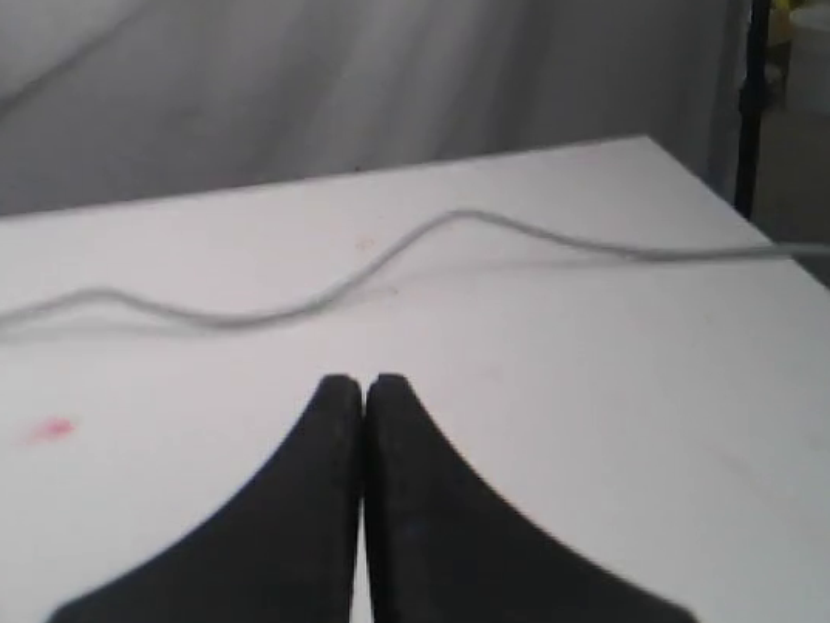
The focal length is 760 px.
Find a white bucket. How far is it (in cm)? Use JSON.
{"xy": [819, 59], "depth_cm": 267.2}
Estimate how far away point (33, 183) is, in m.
0.96
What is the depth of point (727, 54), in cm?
98.1
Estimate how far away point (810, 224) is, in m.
2.10
